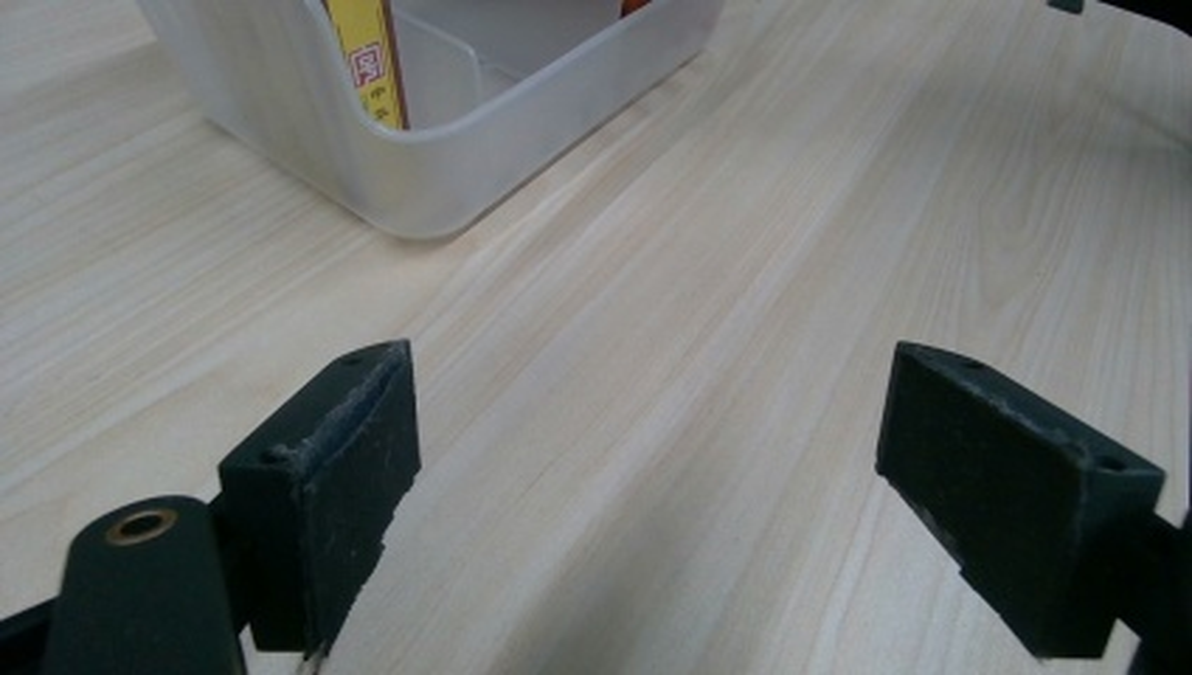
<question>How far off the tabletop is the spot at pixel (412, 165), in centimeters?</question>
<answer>Its height is 4.1 cm.</answer>
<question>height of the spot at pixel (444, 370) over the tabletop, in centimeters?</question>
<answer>It's 0.0 cm up.</answer>
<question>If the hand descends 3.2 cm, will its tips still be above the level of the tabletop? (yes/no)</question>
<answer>yes</answer>
